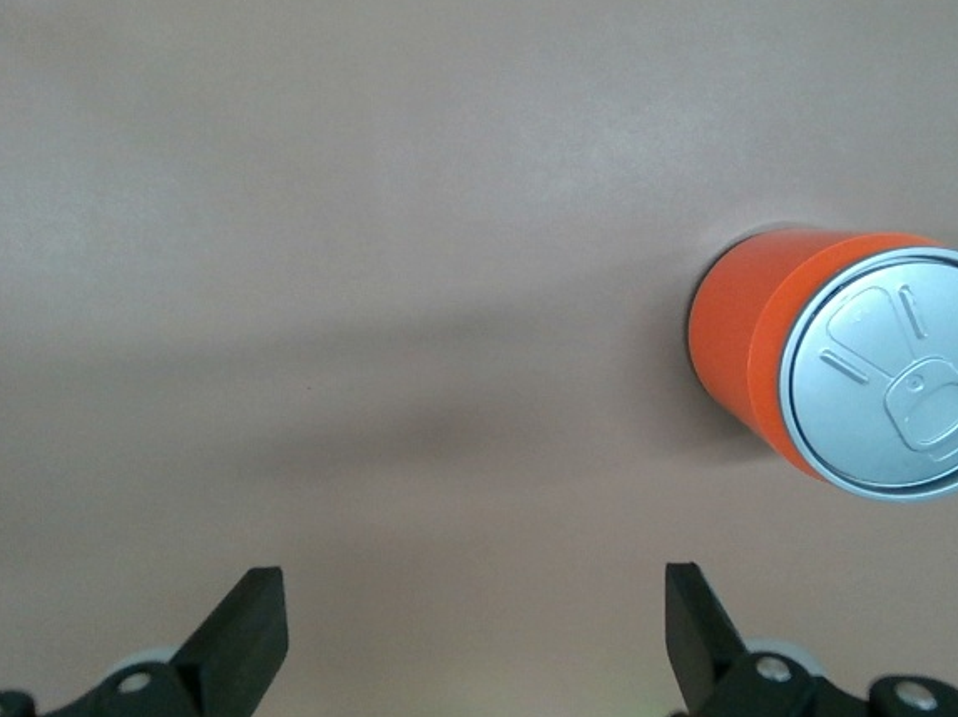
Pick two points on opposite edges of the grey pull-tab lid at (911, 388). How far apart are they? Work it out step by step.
Physical size ≈ 16.4 cm
Endpoints: (911, 248), (911, 498)
Apparent size = 498 − 248 = 250 px
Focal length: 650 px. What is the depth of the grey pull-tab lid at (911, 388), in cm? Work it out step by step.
Distance from the camera = focal length × physical size ÷ apparent size = 650 × 16.4 ÷ 250 = 42.6 cm
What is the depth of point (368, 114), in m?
0.575
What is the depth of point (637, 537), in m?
0.645
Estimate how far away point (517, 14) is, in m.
0.558
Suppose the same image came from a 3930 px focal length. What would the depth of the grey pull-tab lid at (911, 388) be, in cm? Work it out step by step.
Distance from the camera = focal length × physical size ÷ apparent size = 3930 × 16.4 ÷ 250 = 257.8 cm
